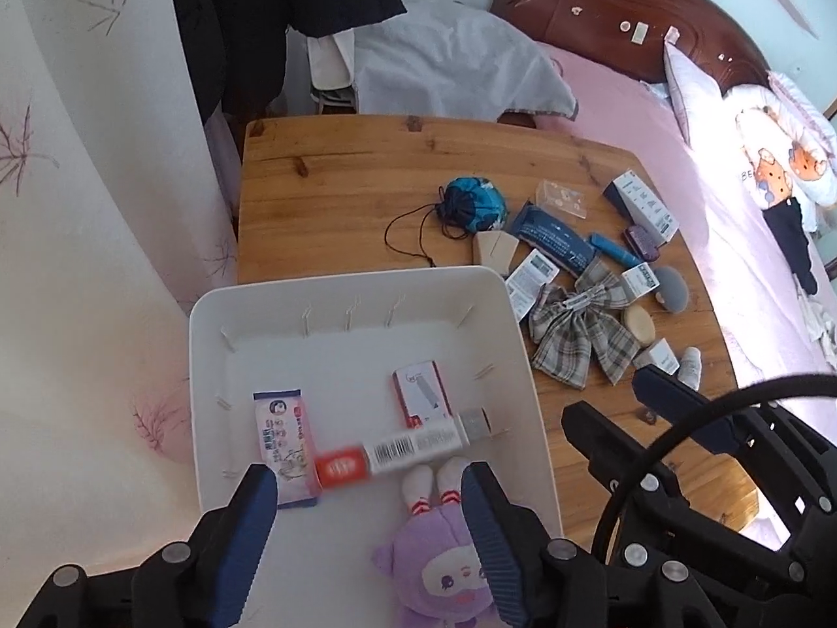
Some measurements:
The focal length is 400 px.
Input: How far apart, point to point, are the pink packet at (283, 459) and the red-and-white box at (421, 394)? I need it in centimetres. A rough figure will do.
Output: About 13 centimetres.
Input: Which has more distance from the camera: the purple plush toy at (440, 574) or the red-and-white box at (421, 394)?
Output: The red-and-white box.
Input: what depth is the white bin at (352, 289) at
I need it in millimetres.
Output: About 333 millimetres.
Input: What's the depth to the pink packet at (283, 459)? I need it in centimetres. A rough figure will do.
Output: About 32 centimetres.
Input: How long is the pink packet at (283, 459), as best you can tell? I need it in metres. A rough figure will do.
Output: About 0.10 metres.
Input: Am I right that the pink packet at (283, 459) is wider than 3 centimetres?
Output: Yes.
